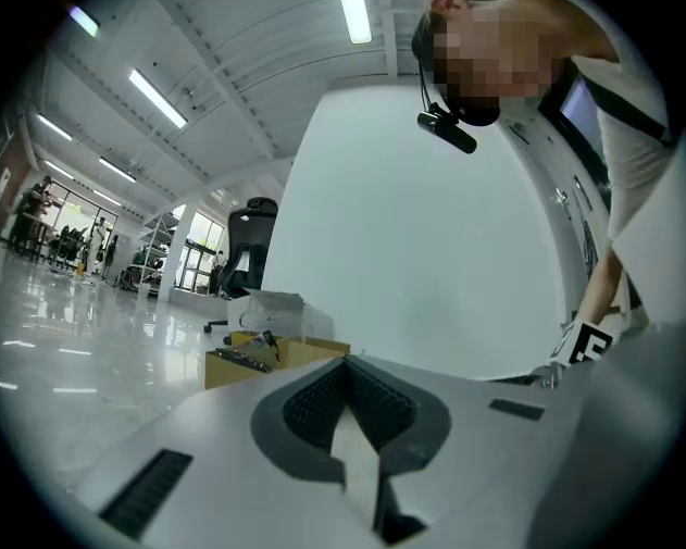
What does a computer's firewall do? Filters network traffic
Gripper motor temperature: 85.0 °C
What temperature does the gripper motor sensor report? The gripper motor temperature is 85.0 °C.
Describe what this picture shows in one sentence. A fisheye view past a grey gripper with dark textured pads shows a person in a white top leaning over at the right, a large white panel, and a bright room with a glossy floor and an office chair.
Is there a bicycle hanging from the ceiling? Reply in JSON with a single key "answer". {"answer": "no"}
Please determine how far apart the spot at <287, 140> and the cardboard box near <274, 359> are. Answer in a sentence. The actual distance between the spot at <287, 140> and the cardboard box near <274, 359> is close to 3.3 meters.
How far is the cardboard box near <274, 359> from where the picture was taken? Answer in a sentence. From the lens, the cardboard box near <274, 359> is about 0.5 meters away.
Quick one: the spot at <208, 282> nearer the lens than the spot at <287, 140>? Nope.
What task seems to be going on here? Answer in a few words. Gripping a thin, pale object
